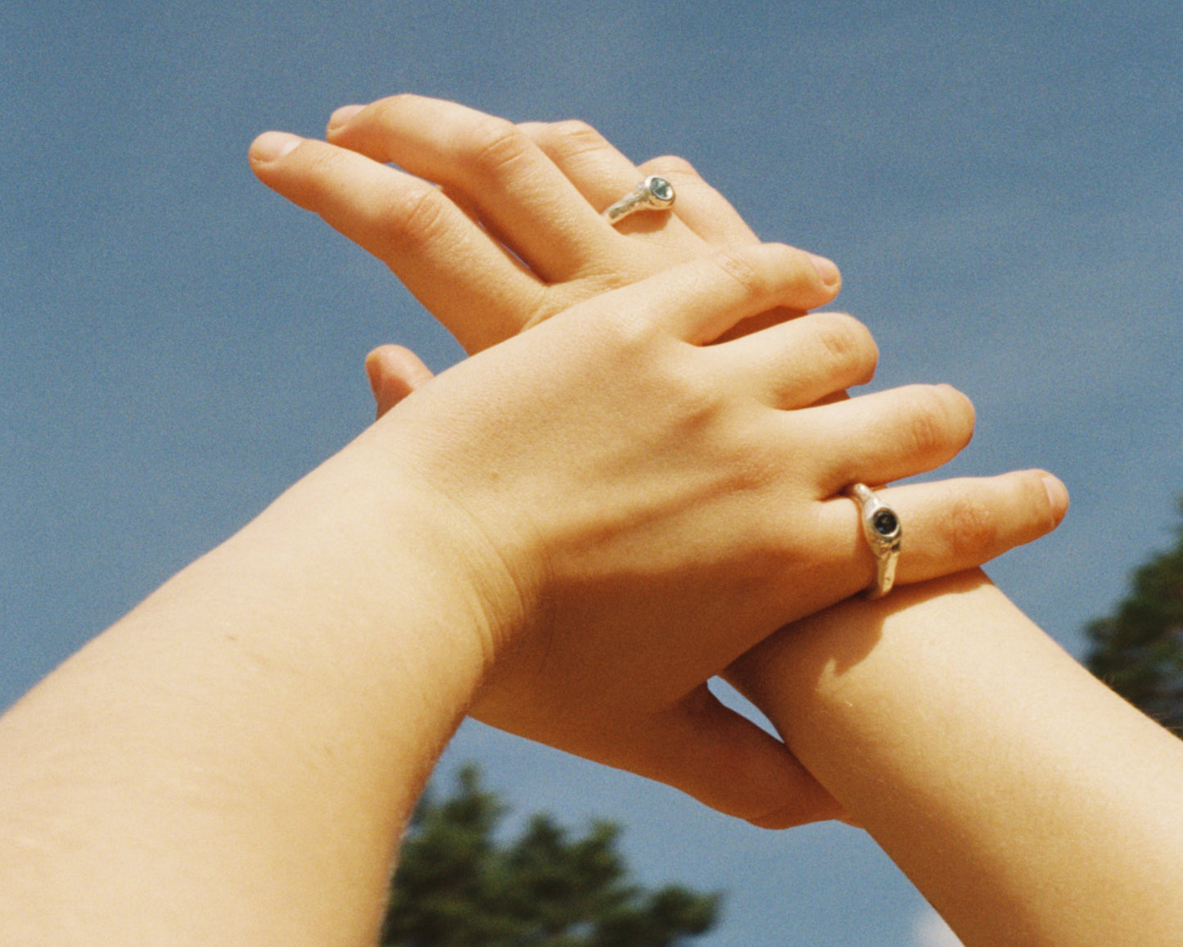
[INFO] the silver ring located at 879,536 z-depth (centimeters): 30.4
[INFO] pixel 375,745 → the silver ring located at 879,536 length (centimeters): 11.3
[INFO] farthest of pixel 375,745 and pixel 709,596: pixel 709,596
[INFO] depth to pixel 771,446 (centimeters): 30.4
